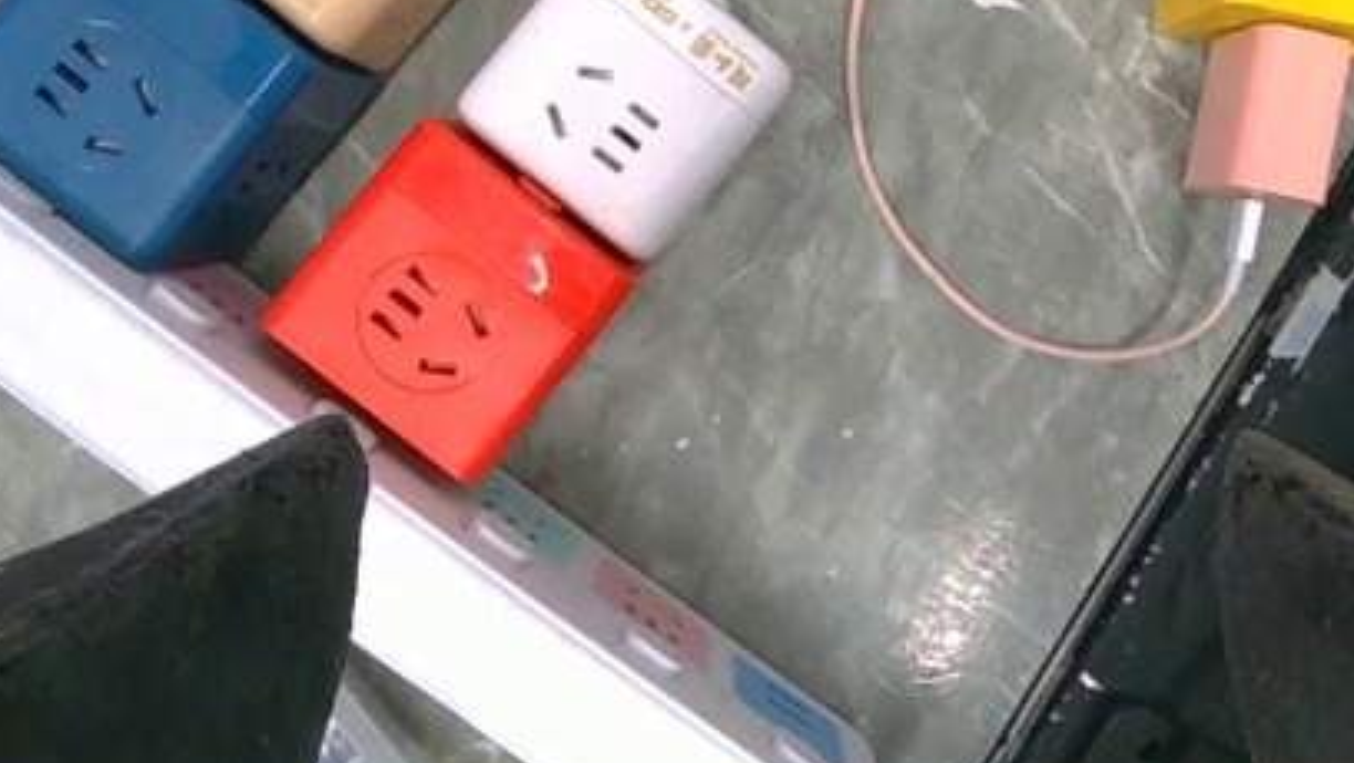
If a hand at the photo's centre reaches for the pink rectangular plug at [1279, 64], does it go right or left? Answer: Right.
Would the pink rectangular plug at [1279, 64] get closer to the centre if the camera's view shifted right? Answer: Yes.
